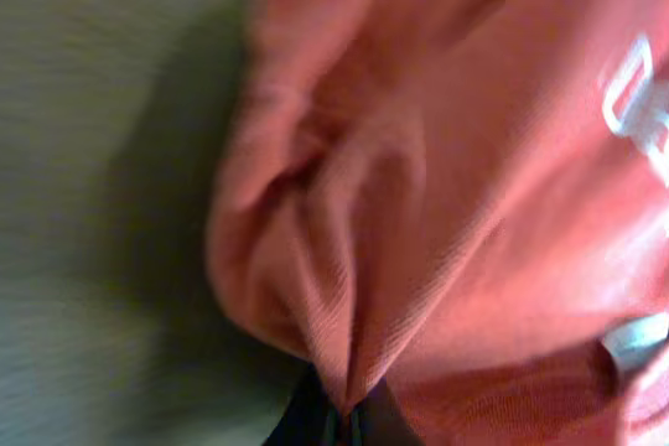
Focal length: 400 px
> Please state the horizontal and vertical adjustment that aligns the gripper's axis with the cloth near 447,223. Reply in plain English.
In gripper coordinates, pointing the fingers straight at the cloth near 447,223 calls for a shift of 0.027 m to the right and 0.025 m up.
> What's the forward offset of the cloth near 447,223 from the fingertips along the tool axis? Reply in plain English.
The cloth near 447,223 lies ahead of the gripper tips, along the gripper axis, by 0.025 m.
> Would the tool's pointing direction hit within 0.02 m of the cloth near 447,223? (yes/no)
no
